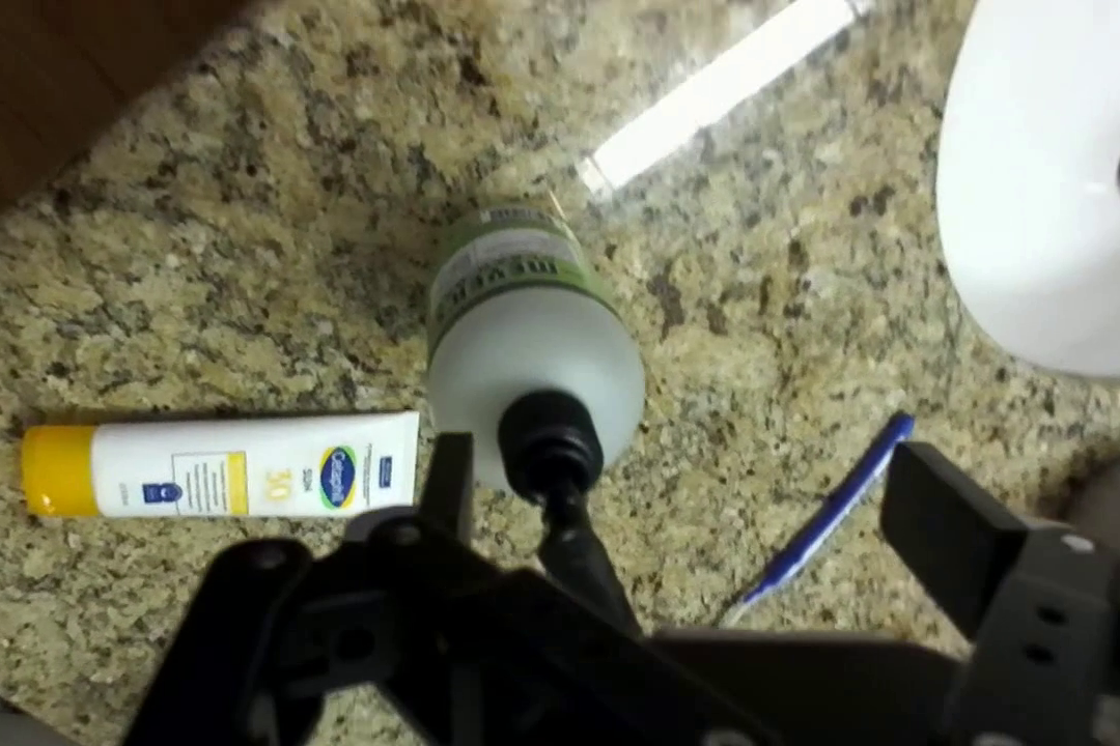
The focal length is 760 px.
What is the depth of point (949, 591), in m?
0.135
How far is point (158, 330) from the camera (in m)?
0.325
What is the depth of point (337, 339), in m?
0.337
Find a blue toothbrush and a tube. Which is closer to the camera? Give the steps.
Blue toothbrush: pixel (801, 547), depth ≈ 42.5 cm
Tube: pixel (326, 467), depth ≈ 35.3 cm
Compare the depths: 35.3 < 42.5
Closer to the camera: tube
